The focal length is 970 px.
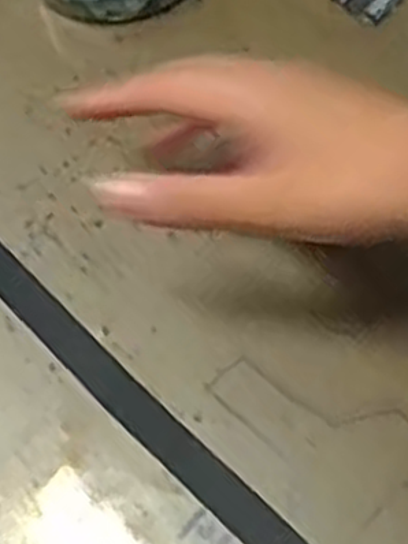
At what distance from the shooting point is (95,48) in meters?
0.477

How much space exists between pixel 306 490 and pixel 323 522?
13 mm

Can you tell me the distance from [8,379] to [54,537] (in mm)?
65

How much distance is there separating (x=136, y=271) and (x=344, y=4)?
176 mm

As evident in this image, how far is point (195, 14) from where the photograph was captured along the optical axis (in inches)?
19.17

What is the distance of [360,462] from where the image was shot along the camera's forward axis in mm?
370

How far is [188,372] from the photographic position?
395 millimetres

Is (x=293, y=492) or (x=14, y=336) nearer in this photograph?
(x=293, y=492)

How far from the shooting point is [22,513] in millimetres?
380

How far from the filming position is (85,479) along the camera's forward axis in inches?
15.03

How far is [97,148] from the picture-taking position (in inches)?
17.65

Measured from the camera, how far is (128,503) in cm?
37.5

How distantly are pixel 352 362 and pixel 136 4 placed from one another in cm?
21.3

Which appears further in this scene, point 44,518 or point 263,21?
point 263,21

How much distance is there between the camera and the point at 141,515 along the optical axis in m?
0.372

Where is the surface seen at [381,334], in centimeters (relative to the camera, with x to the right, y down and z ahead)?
(7.2, 2.5, 39.4)

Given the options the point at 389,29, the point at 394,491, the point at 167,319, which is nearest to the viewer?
the point at 394,491

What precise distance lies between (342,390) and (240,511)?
0.199 ft

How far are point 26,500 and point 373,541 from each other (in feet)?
0.428

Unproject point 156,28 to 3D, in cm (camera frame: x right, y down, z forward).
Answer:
(-2.4, -12.1, 47.8)

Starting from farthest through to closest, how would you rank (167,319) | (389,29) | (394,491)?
(389,29), (167,319), (394,491)

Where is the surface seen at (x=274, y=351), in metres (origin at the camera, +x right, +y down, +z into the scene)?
(0.029, 0.032, 0.395)
